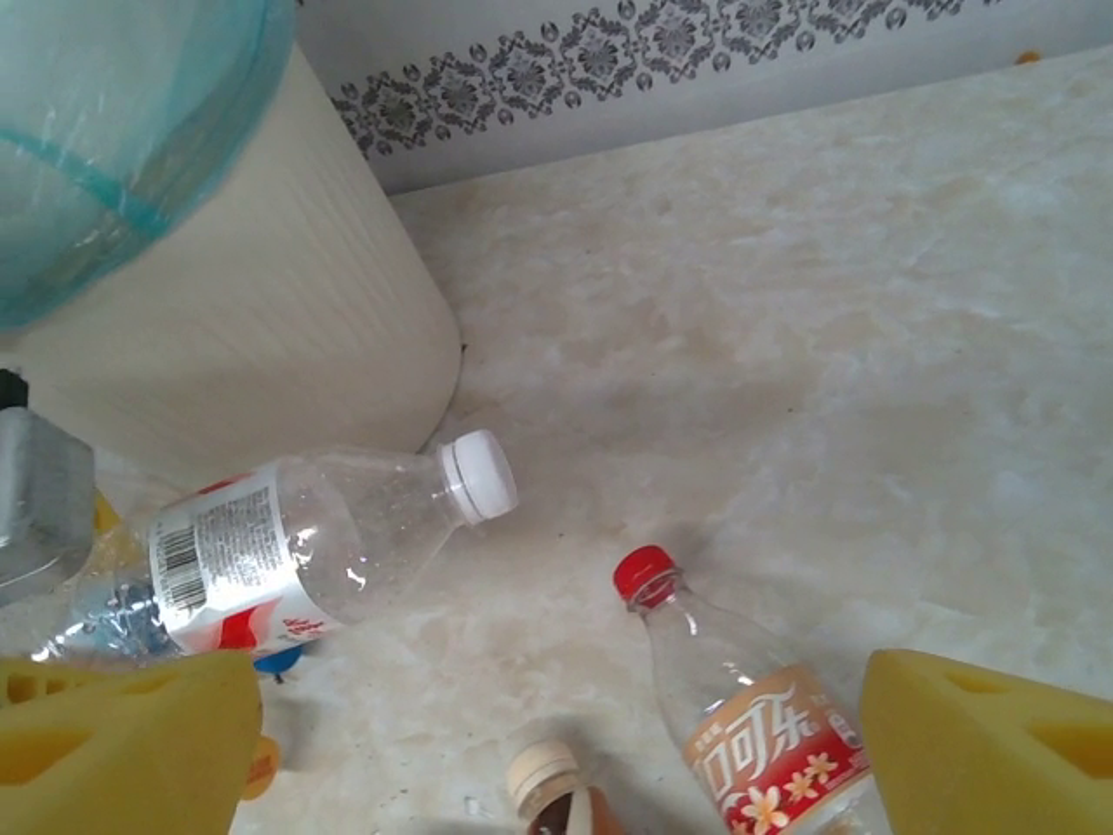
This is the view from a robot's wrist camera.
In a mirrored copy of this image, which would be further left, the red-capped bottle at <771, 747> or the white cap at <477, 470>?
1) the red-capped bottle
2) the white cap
1
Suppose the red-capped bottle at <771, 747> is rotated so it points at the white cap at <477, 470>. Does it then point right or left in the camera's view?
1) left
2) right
1
